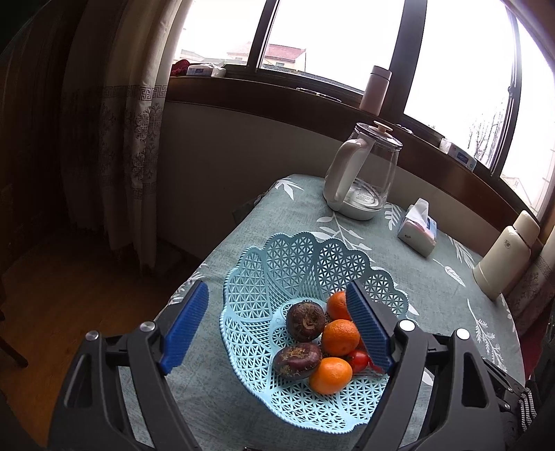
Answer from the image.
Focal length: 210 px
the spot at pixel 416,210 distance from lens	45cm
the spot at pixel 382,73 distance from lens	45cm
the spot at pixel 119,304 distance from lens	79cm
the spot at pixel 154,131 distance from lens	66cm
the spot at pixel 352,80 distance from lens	61cm
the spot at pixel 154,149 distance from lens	70cm
